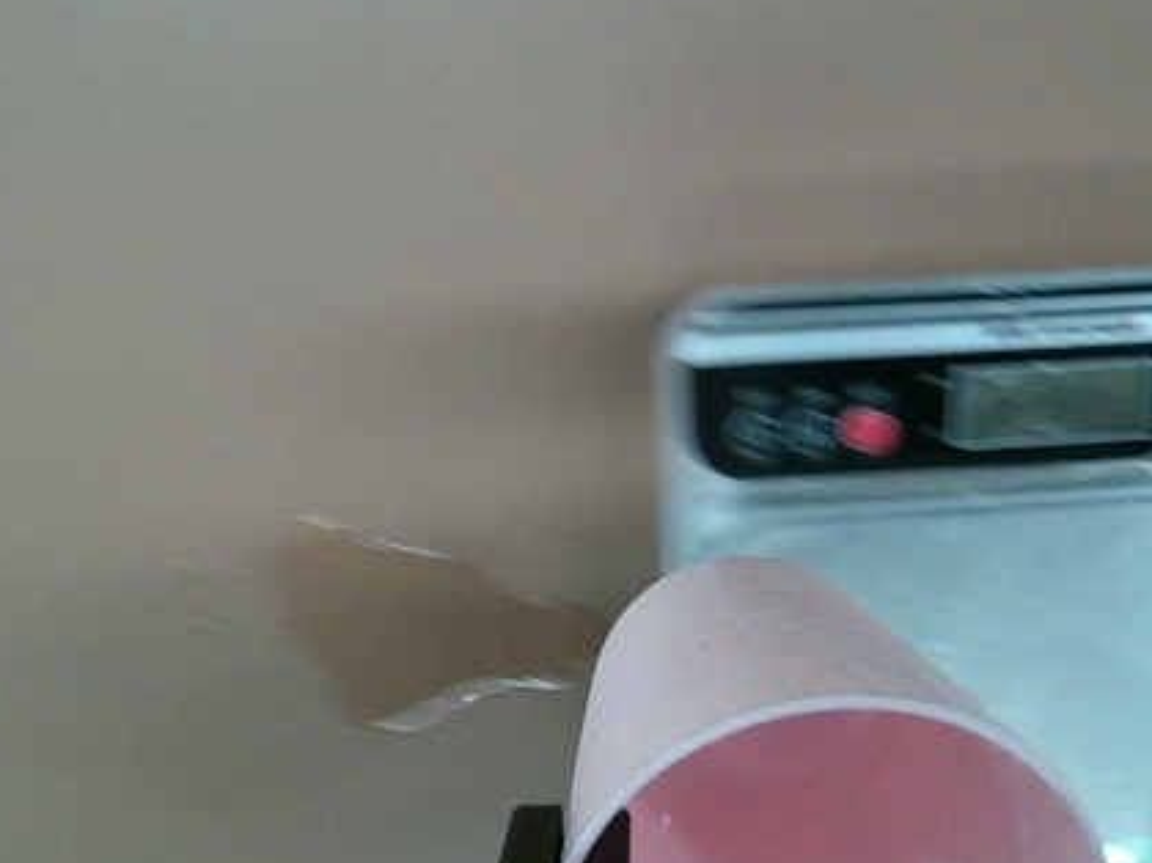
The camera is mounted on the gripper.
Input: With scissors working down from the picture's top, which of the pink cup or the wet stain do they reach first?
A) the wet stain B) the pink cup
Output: A)
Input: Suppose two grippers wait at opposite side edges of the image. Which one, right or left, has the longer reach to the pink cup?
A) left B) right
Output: A)
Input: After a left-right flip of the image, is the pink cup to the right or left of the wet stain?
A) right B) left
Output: B)
